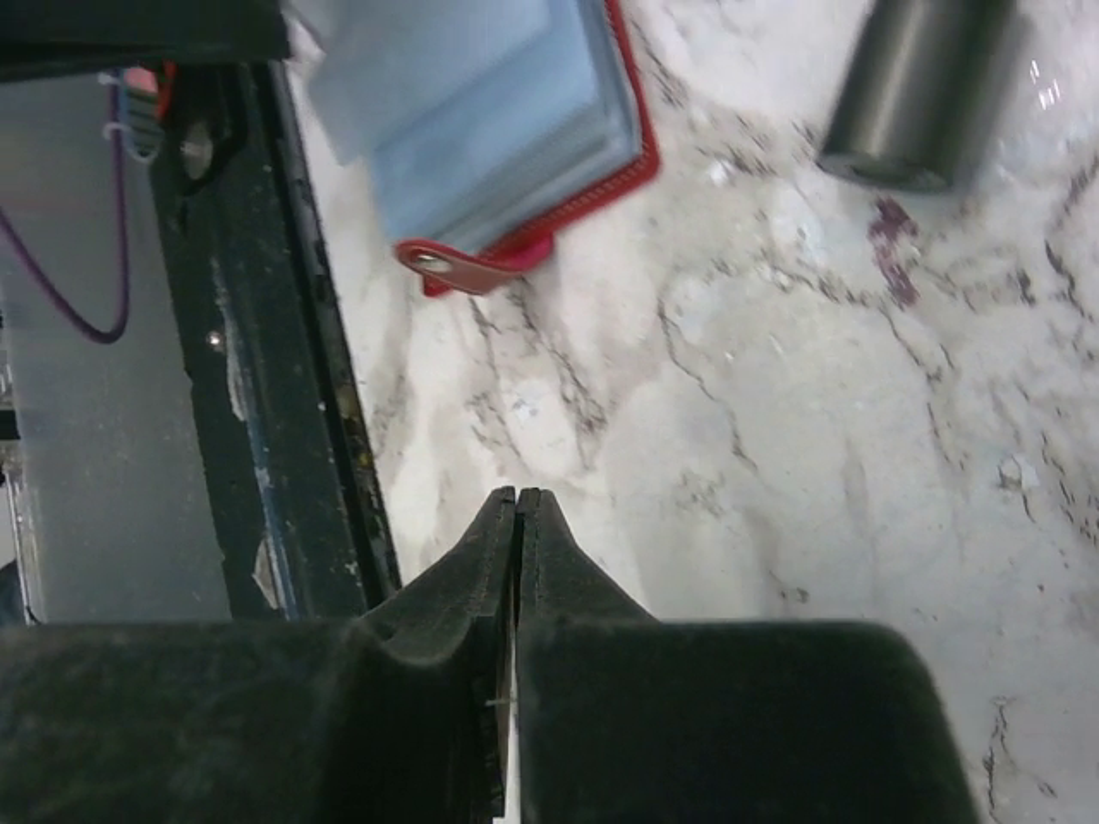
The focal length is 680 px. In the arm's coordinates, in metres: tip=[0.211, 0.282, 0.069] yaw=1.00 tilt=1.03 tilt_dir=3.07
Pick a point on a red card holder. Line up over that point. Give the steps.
Red card holder: at (449, 270)
Where the gripper would land: (660, 480)
Gap right in the picture ≈ -0.047 m
Gap up in the picture ≈ 0.062 m
Picture right, in the arm's axes = (cos(yaw), sin(yaw)) = (cos(1.00), sin(1.00)) = (0.540, 0.841)
Picture up, in the arm's axes = (-sin(yaw), cos(yaw)) = (-0.841, 0.540)
Move = gap right * picture right + gap up * picture up = -0.047 * (0.540, 0.841) + 0.062 * (-0.841, 0.540) = (-0.078, -0.006) m
Target = tip + move = (0.211, 0.282) + (-0.078, -0.006) = (0.133, 0.276) m
Length of the move = sqrt((-0.078)^2 + (-0.006)^2) = 0.078 m
Already lined up (within 0.02 m)? 0.078 >= 0.02, so no
